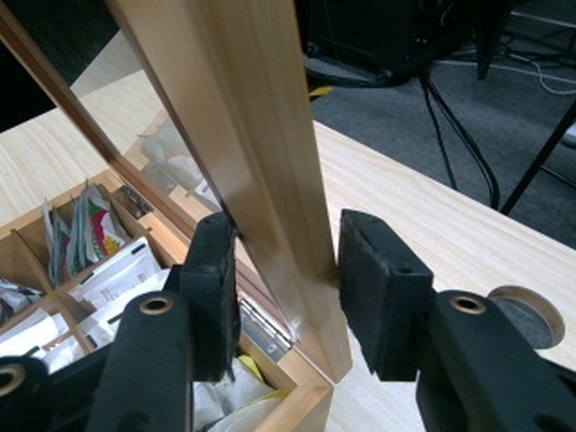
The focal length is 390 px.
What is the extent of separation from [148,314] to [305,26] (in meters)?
1.79

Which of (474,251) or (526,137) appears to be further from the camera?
(526,137)

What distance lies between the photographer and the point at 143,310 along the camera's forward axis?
6.6 cm

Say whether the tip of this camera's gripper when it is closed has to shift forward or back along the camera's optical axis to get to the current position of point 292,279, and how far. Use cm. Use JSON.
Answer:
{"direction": "back", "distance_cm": 1.9}

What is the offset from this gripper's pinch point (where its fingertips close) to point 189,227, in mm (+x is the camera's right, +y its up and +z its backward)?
(-58, -1, -118)

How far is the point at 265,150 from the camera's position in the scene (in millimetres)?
67

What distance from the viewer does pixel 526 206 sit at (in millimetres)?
1234

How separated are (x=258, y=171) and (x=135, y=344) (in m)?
0.04

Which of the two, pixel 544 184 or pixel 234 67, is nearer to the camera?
pixel 234 67

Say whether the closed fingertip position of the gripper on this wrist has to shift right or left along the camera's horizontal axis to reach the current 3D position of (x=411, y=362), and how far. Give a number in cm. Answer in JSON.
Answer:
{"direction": "right", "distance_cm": 2.6}

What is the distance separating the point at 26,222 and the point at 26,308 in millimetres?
74

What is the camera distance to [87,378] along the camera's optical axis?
0.06 meters

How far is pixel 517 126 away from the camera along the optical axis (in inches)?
59.24

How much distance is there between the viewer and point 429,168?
1.36 meters

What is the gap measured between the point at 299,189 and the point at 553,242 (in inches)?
13.53

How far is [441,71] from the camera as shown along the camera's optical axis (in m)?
1.79

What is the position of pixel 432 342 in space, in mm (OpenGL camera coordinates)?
(26, -23, -72)

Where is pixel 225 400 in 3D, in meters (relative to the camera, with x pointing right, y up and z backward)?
(-0.033, -0.096, -0.201)

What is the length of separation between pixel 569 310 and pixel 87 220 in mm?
345

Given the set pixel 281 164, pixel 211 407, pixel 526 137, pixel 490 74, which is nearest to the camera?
pixel 281 164

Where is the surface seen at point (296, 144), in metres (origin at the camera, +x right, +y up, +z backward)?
(0.001, 0.013, -0.071)

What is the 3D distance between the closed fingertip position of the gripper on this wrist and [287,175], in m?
0.04

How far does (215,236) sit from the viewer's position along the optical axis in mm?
86

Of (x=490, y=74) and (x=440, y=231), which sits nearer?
(x=440, y=231)

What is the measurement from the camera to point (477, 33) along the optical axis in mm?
1731

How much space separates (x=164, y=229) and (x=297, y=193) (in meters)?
0.19

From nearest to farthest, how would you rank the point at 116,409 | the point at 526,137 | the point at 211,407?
the point at 116,409
the point at 211,407
the point at 526,137
